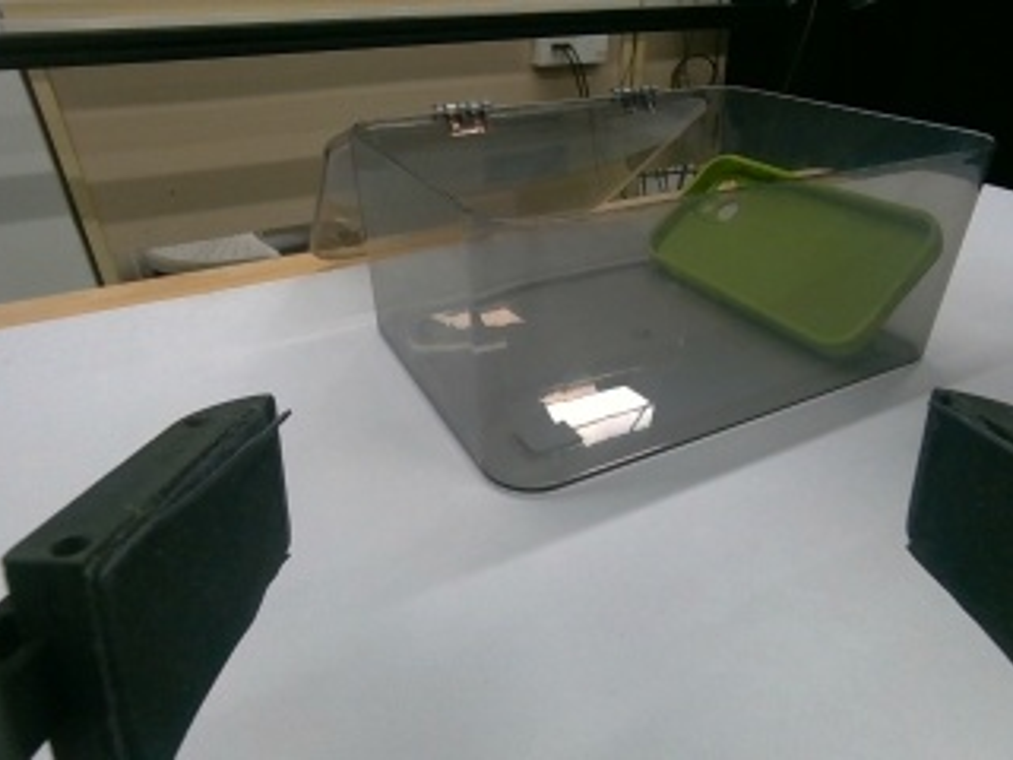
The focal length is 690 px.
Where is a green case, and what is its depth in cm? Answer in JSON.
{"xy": [802, 251], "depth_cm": 24.3}
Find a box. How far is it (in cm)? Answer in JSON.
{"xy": [663, 258], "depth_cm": 21.4}
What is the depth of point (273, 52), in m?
0.966
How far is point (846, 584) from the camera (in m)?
0.204
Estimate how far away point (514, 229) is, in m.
0.194
